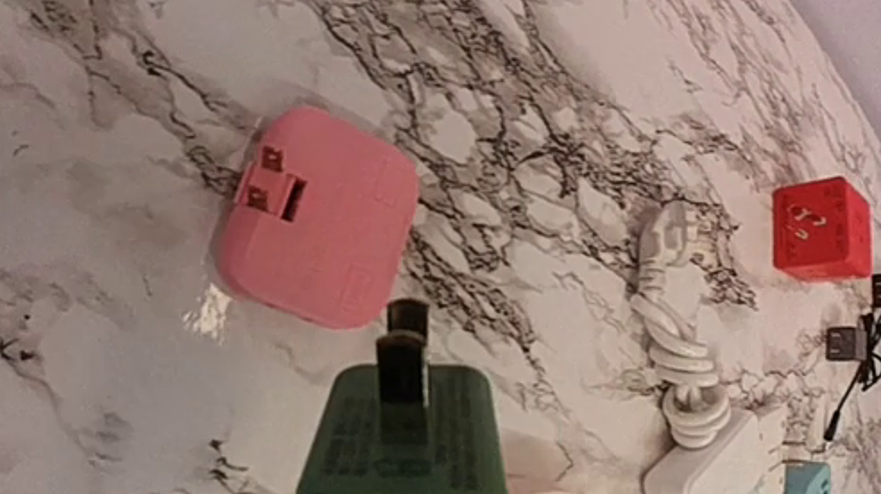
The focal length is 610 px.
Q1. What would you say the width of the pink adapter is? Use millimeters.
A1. 58 mm or so.

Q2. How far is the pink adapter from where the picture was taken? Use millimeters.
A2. About 190 mm from the camera.

